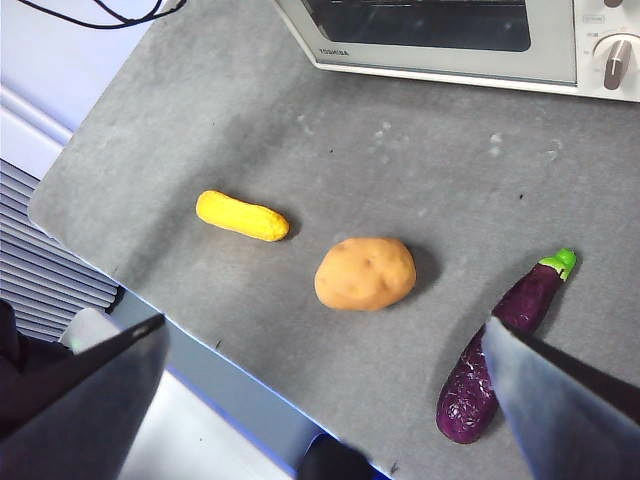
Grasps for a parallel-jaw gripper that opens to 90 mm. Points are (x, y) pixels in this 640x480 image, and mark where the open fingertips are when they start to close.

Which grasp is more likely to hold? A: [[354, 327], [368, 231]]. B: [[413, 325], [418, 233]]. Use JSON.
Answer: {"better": "A", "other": "slips"}

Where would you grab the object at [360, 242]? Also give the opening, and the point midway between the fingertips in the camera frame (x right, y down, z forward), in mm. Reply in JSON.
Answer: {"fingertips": [[361, 322], [372, 234]], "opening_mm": 82, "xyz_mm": [35, 34, 397]}

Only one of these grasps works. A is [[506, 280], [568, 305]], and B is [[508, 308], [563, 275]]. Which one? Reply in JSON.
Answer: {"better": "A", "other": "too_narrow"}

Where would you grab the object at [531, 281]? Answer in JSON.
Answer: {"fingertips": [[510, 274], [573, 302]]}

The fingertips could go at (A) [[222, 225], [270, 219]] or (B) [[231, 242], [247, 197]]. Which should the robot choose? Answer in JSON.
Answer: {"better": "B", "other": "too_narrow"}

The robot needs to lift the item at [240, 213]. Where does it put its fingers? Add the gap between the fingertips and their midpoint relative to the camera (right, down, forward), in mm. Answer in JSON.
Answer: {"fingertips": [[236, 243], [258, 203]], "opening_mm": 54, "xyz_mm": [-93, -18, 518]}

